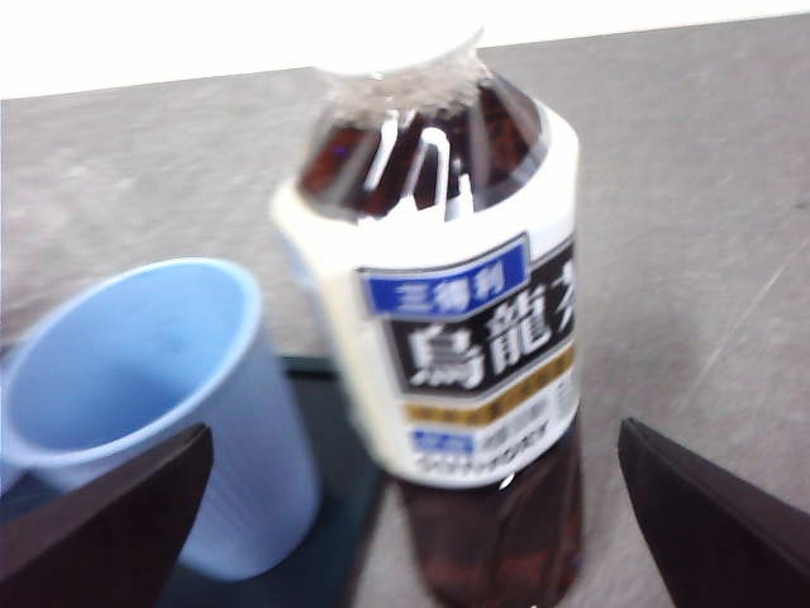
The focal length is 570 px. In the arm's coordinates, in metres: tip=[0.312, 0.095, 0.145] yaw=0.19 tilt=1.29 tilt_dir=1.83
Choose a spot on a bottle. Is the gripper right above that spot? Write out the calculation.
Bottle: pixel (423, 218)
Going straight down, the gripper lands at: (419, 439)
Gap right in the picture ≈ 0.013 m
Gap up in the picture ≈ 0.004 m
Picture right, in the arm's axes = (cos(yaw), sin(yaw)) = (cos(0.19), sin(0.19)) = (0.982, 0.189)
Picture up, in the arm's axes = (-sin(yaw), cos(yaw)) = (-0.189, 0.982)
Move = gap right × picture right + gap up × picture up = 0.013 × (0.982, 0.189) + 0.004 × (-0.189, 0.982) = (0.012, 0.006) m
New position = tip + move = (0.312, 0.095) + (0.012, 0.006) = (0.324, 0.101) m
Length of the move = √(0.012² + 0.006²) = 0.013 m
Lined up (within 0.02 m)? 0.013 < 0.02, so yes
